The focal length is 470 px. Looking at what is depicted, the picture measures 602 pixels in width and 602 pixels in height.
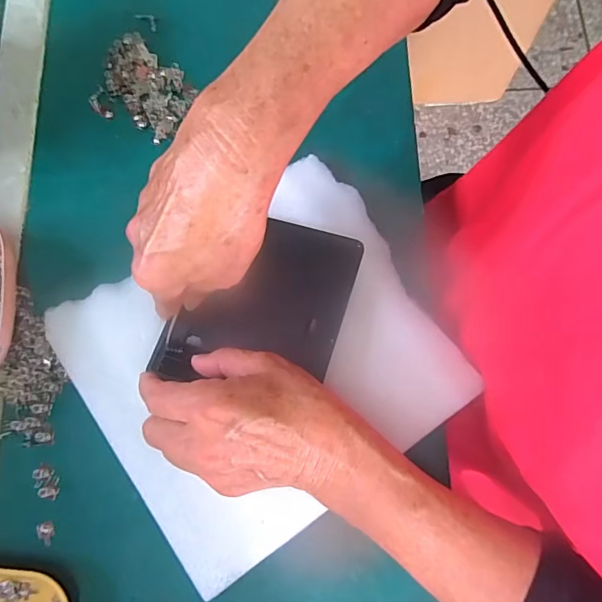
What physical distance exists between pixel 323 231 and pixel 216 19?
0.22 m

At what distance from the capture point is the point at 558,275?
0.24 m

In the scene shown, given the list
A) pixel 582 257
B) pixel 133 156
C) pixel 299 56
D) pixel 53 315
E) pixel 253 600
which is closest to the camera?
pixel 299 56

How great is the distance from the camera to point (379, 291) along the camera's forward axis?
0.32 m

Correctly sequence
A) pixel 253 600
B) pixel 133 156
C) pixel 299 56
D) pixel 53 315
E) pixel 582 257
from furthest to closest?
pixel 133 156, pixel 53 315, pixel 253 600, pixel 582 257, pixel 299 56

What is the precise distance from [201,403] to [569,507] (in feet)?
0.62

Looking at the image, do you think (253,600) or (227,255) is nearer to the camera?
(227,255)

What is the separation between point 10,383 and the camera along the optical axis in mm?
309

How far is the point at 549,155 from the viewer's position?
0.25 m

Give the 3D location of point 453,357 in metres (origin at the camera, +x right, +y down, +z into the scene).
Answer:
(0.102, 0.038, 0.318)

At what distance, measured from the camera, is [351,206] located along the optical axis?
34.2 centimetres

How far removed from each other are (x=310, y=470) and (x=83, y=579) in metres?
0.17

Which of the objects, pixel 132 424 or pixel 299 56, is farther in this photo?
pixel 132 424

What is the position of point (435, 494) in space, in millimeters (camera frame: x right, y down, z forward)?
(70, 102, 244)

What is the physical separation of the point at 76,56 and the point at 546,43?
4.361 feet

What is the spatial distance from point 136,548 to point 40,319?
168 millimetres

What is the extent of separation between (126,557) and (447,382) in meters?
0.23

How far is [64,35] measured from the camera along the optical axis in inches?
15.50

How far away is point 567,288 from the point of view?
23.2 centimetres

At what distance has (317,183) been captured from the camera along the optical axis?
0.35 metres

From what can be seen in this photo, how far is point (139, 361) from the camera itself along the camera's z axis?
1.024ft

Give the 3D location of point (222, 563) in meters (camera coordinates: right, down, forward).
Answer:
(-0.049, 0.161, 0.280)

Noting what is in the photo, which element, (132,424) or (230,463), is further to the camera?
(132,424)
